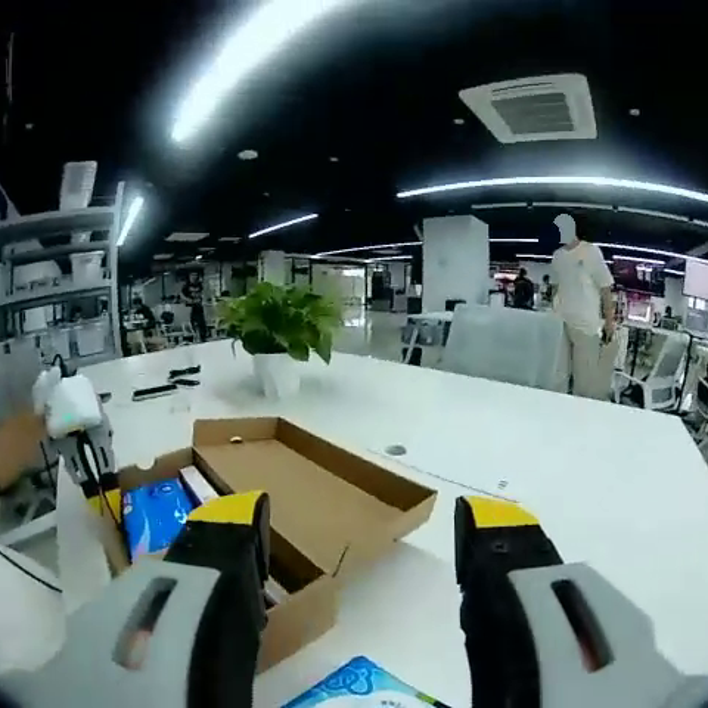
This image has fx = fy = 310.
Verify: width of the green plant at (289, 320) > 30 centimetres? True or false? Answer: False.
Please determine how far apart the square air vent at (515, 118) and the green plant at (289, 320) are. Round it. Don't use digits. Answer: Two hundred forty-three centimetres.
Which is nearer in depth, the square air vent at (515, 118) or the green plant at (289, 320)? Answer: The green plant.
